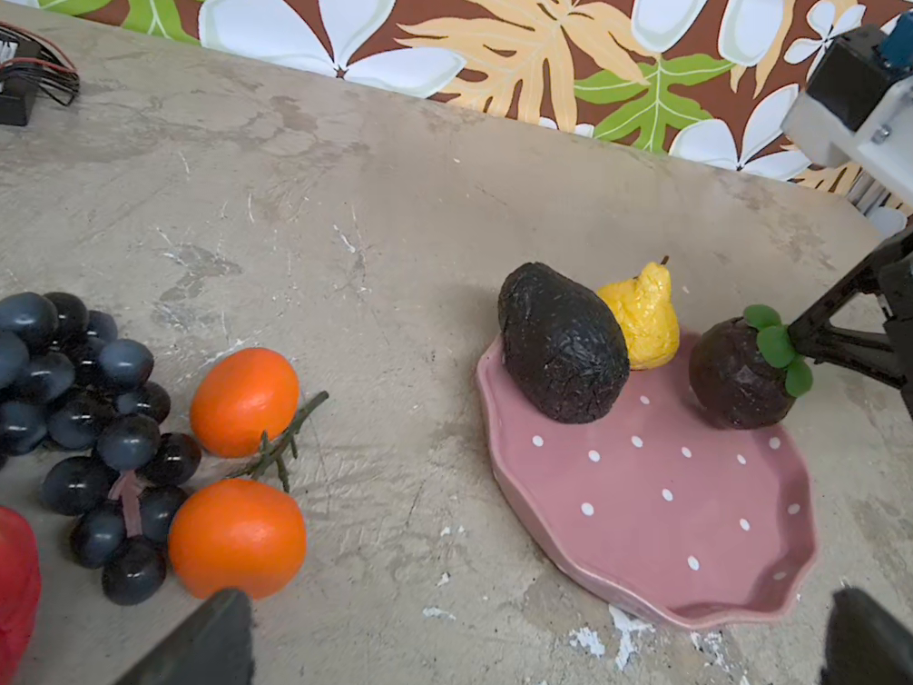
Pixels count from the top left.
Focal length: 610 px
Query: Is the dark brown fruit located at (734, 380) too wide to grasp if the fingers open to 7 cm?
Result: No
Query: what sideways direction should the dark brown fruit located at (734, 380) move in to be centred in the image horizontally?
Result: Left
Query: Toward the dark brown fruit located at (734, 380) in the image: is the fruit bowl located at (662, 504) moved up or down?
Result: Up
